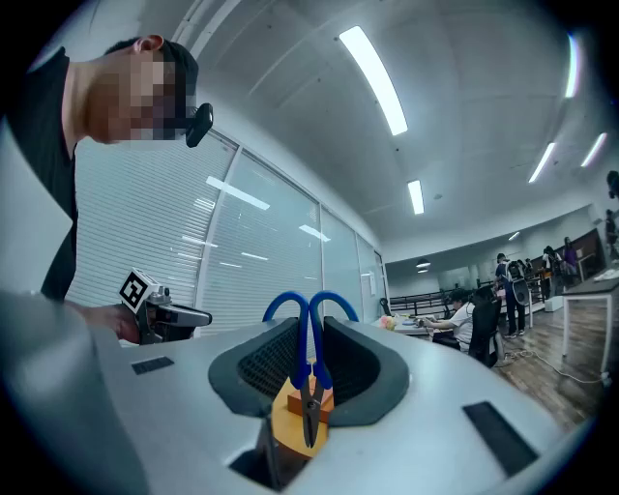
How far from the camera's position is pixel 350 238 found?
2.37 m

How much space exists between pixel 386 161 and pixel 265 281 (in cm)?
303.2

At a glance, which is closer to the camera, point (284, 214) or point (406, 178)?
point (284, 214)

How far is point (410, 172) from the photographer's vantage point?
2694mm

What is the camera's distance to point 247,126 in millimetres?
1143

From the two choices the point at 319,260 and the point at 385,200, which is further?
the point at 385,200

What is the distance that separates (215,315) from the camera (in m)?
0.68

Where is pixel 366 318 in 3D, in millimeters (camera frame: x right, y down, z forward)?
(913, 1189, 2171)

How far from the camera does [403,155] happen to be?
7.623 ft

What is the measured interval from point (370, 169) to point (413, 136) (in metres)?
1.04

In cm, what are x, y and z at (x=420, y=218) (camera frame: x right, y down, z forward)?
(323.1, -80.2, 367.7)

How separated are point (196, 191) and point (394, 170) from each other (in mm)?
3351

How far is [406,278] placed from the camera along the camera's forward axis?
5.34 metres

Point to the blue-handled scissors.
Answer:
[309,334]

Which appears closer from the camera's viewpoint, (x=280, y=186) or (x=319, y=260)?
(x=280, y=186)

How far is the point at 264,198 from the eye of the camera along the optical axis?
1156 mm

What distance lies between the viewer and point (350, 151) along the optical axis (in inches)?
91.50

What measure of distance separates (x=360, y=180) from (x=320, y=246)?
7.219 ft
